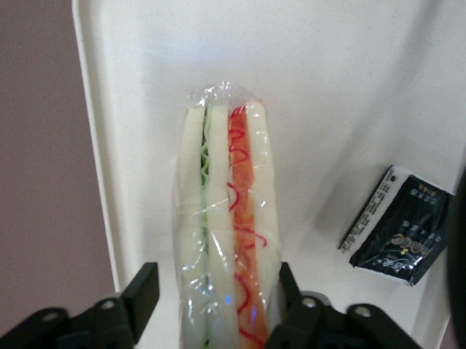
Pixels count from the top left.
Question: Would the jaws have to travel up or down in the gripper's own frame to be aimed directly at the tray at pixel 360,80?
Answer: up

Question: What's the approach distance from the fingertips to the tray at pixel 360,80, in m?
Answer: 0.03 metres

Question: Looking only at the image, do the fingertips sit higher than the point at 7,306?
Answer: yes

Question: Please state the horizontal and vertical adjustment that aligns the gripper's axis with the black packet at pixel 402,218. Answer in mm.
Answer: 114 millimetres to the right, then 23 millimetres up

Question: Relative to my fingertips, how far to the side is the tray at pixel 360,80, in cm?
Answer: 9 centimetres to the right

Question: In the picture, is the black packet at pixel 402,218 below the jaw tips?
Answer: no

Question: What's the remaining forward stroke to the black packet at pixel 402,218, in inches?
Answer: 1 inch

